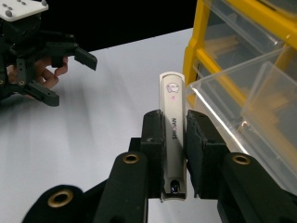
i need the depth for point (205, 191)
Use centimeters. 7.3 cm
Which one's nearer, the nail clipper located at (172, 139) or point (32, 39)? the nail clipper located at (172, 139)
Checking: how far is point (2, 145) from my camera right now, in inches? 13.9 in
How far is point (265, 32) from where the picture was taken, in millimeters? 183 mm
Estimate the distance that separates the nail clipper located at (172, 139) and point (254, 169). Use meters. 0.038 m
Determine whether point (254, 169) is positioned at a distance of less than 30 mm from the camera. nope
